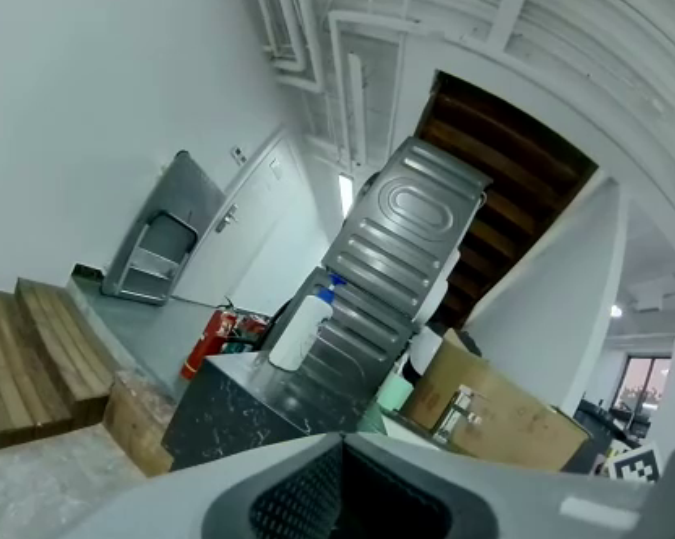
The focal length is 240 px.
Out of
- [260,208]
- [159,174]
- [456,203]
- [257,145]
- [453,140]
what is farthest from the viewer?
[260,208]

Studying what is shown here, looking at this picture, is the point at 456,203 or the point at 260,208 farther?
the point at 260,208

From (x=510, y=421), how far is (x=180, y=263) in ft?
7.608

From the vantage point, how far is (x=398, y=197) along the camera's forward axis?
112.1 centimetres

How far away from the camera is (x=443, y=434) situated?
1.851 feet

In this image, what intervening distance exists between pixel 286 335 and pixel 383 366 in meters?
0.641

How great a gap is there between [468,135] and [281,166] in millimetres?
1994

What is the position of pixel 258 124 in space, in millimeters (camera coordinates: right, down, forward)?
(-737, -1404, 2194)

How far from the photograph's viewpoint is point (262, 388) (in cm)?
28.1

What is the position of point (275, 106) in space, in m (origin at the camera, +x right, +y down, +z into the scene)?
(-0.603, -1.621, 2.238)

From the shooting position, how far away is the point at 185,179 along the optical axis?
5.228ft

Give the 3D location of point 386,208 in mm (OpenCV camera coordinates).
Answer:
(222, -280, 1110)

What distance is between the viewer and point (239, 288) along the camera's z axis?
10.676 ft

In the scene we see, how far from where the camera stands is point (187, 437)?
0.241 m

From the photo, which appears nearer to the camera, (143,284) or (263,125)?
(143,284)

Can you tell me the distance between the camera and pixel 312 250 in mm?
4954

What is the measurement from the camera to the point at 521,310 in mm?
1621

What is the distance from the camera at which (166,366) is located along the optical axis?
109.9 centimetres

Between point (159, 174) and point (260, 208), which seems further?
point (260, 208)

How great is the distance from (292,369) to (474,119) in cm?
200.3

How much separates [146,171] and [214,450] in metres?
1.926

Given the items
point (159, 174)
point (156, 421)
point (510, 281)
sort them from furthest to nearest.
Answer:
point (510, 281) → point (159, 174) → point (156, 421)

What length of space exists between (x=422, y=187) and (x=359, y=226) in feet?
1.189
